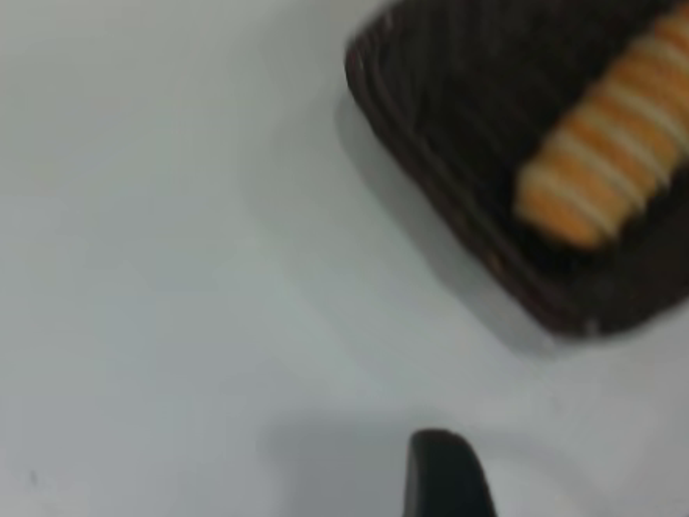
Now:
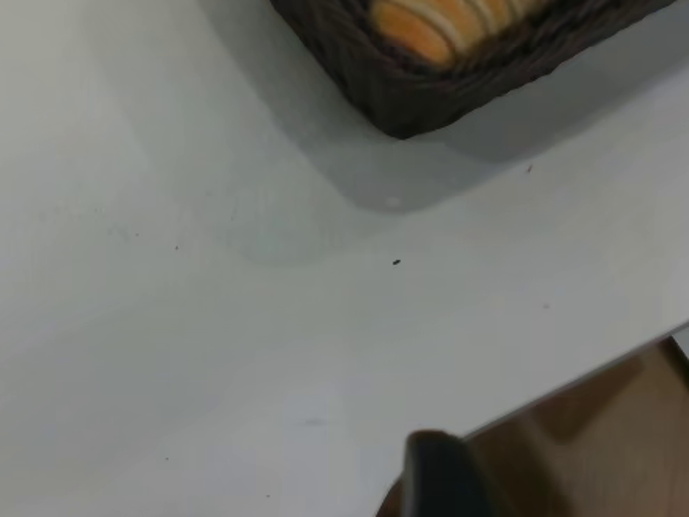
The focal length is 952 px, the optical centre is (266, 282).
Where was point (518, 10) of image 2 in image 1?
[665, 182]
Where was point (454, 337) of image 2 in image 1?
[614, 474]
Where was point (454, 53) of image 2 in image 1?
[603, 236]
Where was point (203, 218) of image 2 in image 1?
[378, 377]
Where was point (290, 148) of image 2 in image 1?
[449, 299]
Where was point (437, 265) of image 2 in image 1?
[594, 405]
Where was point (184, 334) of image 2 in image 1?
[376, 488]
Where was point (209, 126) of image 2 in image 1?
[372, 284]
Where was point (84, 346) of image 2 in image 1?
[295, 506]
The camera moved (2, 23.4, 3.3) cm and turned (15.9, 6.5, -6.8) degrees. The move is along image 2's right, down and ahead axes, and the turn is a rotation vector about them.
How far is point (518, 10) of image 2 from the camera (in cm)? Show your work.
Match in image 1: (665, 182)
Lens distortion: small
Corrected for the turn = (665, 182) rotated by (-15.9, -6.5, 6.8) degrees = (541, 487)
Parallax in y = 487 - 10 = 477 px
Pixels from centre = 487 - 282 = 205 px
Depth = (focal length * move down - pixels from centre * move ahead) / parallax = (952 * 23.4 - 205 * 3.3) / 477 = (22276.8 - 676.5) / 477 = 21600.3 / 477 = 45.3 cm
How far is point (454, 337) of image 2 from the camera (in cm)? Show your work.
Match in image 1: (614, 474)
Lens distortion: small
Corrected for the turn = (614, 474) rotated by (-15.9, -6.5, 6.8) degrees = (483, 799)
Parallax in y = 799 - 337 = 462 px
Pixels from centre = 799 - 282 = 517 px
Depth = (focal length * move down - pixels from centre * move ahead) / parallax = (952 * 23.4 - 517 * 3.3) / 462 = (22276.8 - 1706.1) / 462 = 20570.7 / 462 = 44.5 cm
